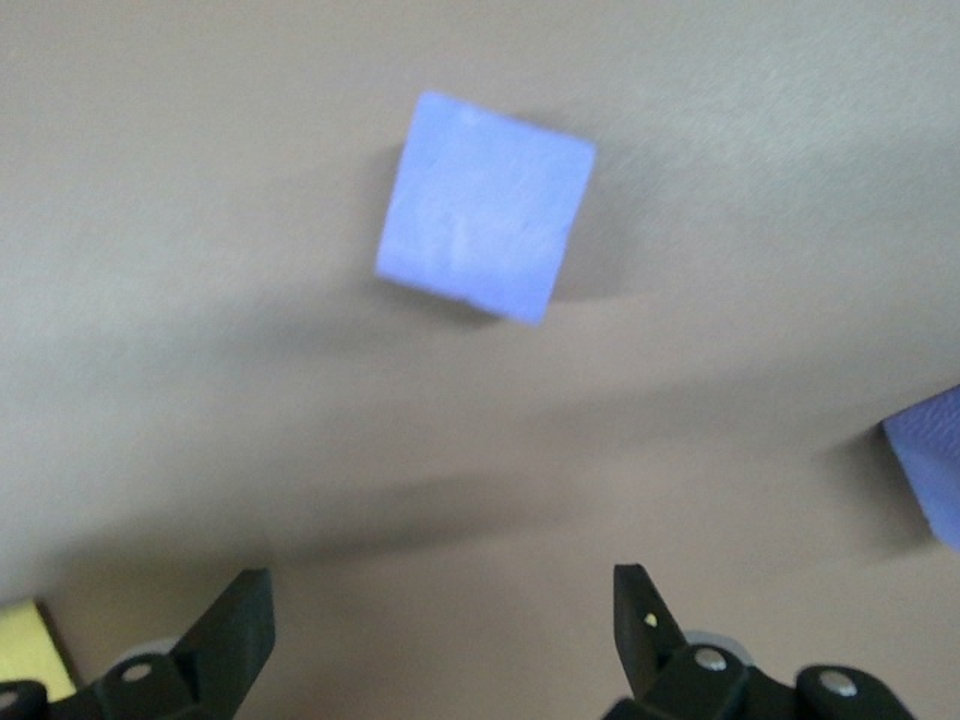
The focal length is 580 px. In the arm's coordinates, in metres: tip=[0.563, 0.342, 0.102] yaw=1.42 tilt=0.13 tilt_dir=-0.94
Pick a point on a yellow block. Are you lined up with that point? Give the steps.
Yellow block: at (27, 651)
Where the gripper would land: (478, 446)
Gap right in the image ≈ -0.243 m
Gap up in the image ≈ -0.121 m
Image right, in the arm's axes = (cos(yaw), sin(yaw)) = (cos(1.42), sin(1.42)) = (0.150, 0.989)
Image up, in the arm's axes = (-sin(yaw), cos(yaw)) = (-0.989, 0.150)
Move = gap right * image right + gap up * image up = -0.243 * (0.150, 0.989) + (-0.121) * (-0.989, 0.150) = (0.083, -0.258) m
Goal = tip + move = (0.563, 0.342) + (0.083, -0.258) = (0.646, 0.084) m
Distance to move = sqrt(0.083^2 + (-0.258)^2) = 0.271 m
Lined up (within 0.02 m)? 0.271 >= 0.02, so no
